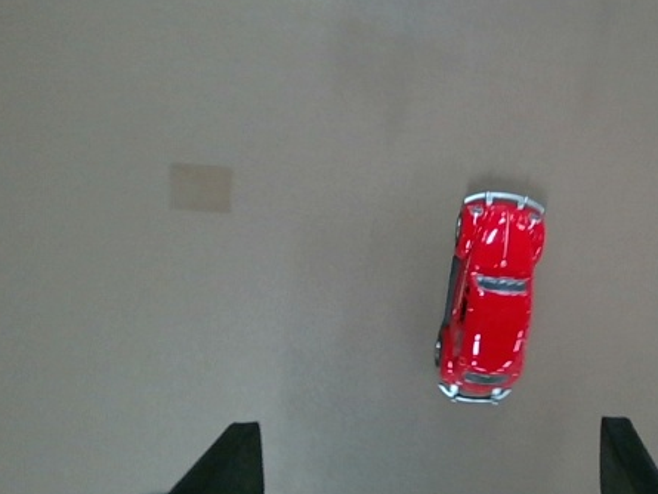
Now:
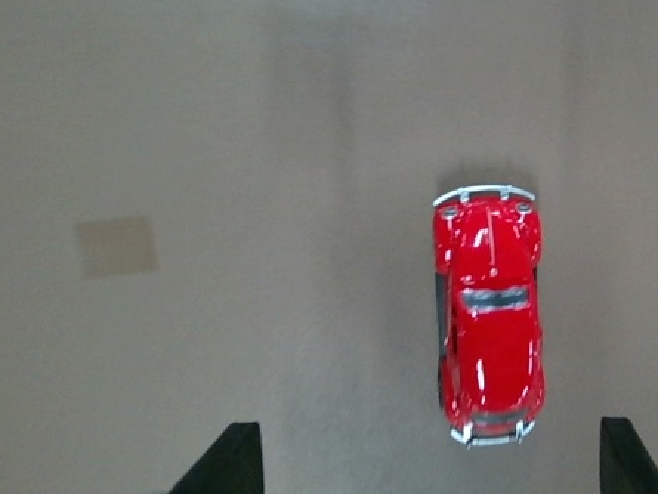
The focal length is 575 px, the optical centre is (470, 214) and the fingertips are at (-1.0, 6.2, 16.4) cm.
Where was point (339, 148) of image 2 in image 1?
[391, 143]
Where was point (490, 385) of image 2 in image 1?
[482, 354]
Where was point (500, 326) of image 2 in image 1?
[499, 307]
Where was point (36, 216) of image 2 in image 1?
[141, 151]
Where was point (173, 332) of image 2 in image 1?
[231, 266]
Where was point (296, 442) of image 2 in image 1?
[311, 374]
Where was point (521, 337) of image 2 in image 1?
[513, 320]
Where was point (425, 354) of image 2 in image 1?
[430, 320]
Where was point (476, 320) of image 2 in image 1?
[482, 299]
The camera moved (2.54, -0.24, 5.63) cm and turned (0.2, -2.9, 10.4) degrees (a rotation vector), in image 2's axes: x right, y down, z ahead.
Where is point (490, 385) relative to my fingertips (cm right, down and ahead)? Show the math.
Match in image 1: (482, 354)
Lens distortion: small
Without the rotation = (482, 354) rotated by (-0.2, 2.9, -10.4) degrees = (536, 349)
Parallax in x = 536 - 490 = 46 px
Pixels from centre = 536 - 470 = 66 px
Depth = (focal length * move right - pixels from centre * move ahead) / parallax = (575 * 2.54 - 66 * 5.63) / 46 = (1460.5 - 371.58) / 46 = 1088.92 / 46 = 23.7 cm
Right of the camera = (x - centre x) * depth / focal length = (490 - 470) * 23.7 / 575 = 0.8 cm
Down from the camera = (y - centre y) * depth / focal length = (385 - 214) * 23.7 / 575 = 7.0 cm
Offset = (right, down, depth) - fingertips = (0.8, 7.0, 23.7) - (-1.0, 6.2, 16.4) = (1.8, 0.8, 7.3) cm
Between the fingers? no
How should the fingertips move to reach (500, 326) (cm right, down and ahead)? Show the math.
Match in image 1: (499, 307)
Lens distortion: small
Without the rotation = (499, 307) rotated by (-0.2, 2.9, -10.4) degrees = (545, 300)
Parallax in x = 545 - 500 = 45 px
Pixels from centre = 545 - 470 = 75 px
Depth = (focal length * move right - pixels from centre * move ahead) / parallax = (575 * 2.54 - 75 * 5.63) / 45 = (1460.5 - 422.25) / 45 = 1038.25 / 45 = 23.1 cm
Right of the camera = (x - centre x) * depth / focal length = (500 - 470) * 23.1 / 575 = 1.2 cm
Down from the camera = (y - centre y) * depth / focal length = (326 - 214) * 23.1 / 575 = 4.5 cm
Offset = (right, down, depth) - fingertips = (1.2, 4.5, 23.1) - (-1.0, 6.2, 16.4) = (2.2, -1.7, 6.7) cm
Between the fingers? no
